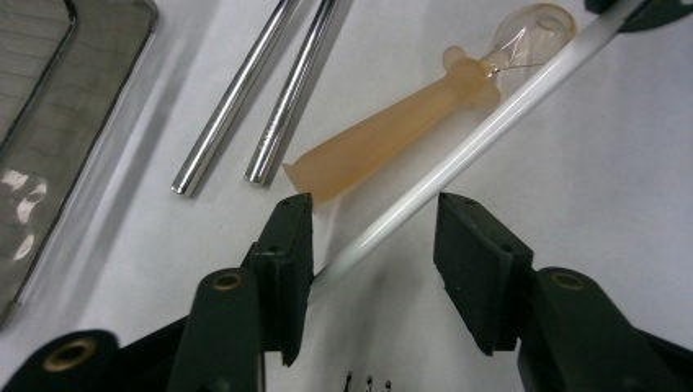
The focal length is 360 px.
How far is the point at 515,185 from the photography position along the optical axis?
12.6cm

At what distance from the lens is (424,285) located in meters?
0.12

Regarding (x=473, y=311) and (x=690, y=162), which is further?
(x=690, y=162)

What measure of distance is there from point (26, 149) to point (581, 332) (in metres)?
0.16

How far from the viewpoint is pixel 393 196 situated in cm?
12.9

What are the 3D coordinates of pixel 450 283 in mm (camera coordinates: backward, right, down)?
(-90, 27, 22)

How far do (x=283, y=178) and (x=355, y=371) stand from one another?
2.82 inches

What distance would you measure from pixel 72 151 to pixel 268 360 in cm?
10.8

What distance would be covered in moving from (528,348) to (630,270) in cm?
7.8

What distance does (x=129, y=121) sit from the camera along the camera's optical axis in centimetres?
14.8

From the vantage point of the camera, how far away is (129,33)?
14.7 cm

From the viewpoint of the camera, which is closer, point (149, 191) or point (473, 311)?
point (473, 311)

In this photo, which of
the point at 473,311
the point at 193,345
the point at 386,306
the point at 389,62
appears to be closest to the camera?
the point at 193,345

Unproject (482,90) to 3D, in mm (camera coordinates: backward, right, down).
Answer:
(-124, 48, -37)

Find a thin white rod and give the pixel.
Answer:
(456, 154)

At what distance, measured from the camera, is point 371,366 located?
0.11m

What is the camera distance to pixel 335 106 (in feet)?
0.47

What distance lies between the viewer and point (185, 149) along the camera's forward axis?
0.466ft
